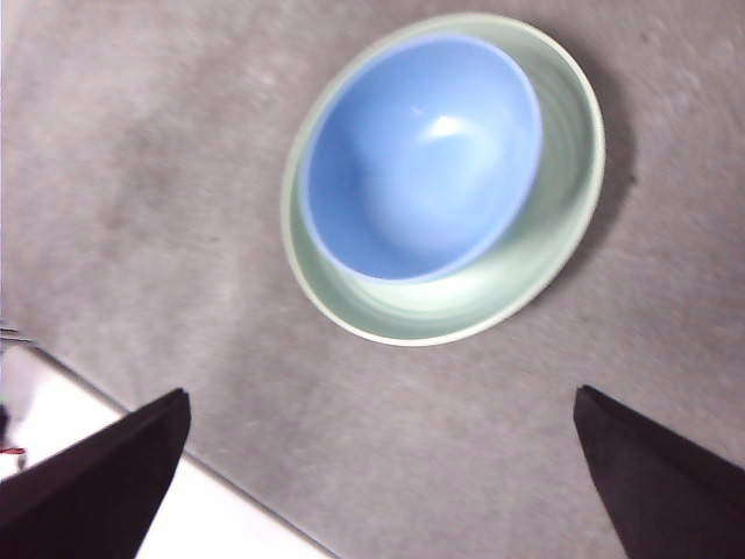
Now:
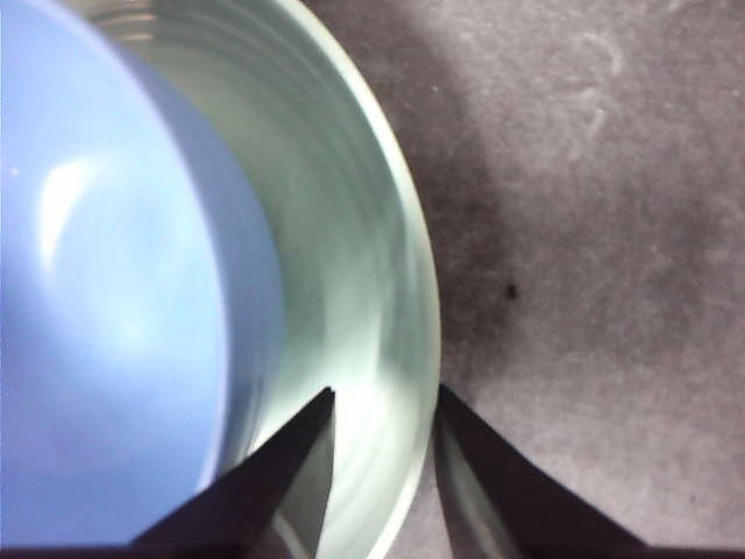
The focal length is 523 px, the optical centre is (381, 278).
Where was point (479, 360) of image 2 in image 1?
[612, 211]
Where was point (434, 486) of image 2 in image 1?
[577, 274]
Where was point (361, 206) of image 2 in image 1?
[561, 144]
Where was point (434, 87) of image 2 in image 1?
[609, 91]
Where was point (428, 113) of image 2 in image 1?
[605, 101]
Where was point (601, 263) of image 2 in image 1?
[679, 166]
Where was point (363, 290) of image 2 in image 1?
[554, 184]
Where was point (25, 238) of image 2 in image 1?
[380, 150]
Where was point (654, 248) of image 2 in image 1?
[705, 160]
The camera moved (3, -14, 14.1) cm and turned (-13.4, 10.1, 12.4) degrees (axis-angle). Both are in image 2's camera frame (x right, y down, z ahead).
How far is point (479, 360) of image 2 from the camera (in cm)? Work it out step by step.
In image 1: (612, 211)
Lens distortion: small
With the camera's turn undone = (612, 211) rotated by (13.4, -10.1, -12.4) degrees = (488, 49)
Shift in y = 49 - 360 = -311 px
Pixels from centre = 49 - 278 = -229 px
Depth = (focal length * move down - pixels from centre * move ahead) / shift = (523 * (-14) - (-229) * 14.1) / (-311) = (-7322 - (-3228.9)) / (-311) = -4093.1 / (-311) = 13.2 cm
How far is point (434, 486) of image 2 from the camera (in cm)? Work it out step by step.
In image 1: (577, 274)
Lens distortion: small
With the camera's turn undone = (577, 274) rotated by (13.4, -10.1, -12.4) degrees = (465, 121)
Shift in y = 121 - 486 = -365 px
Pixels from centre = 121 - 278 = -157 px
Depth = (focal length * move down - pixels from centre * move ahead) / shift = (523 * (-14) - (-157) * 14.1) / (-365) = (-7322 - (-2213.7)) / (-365) = -5108.3 / (-365) = 14.0 cm
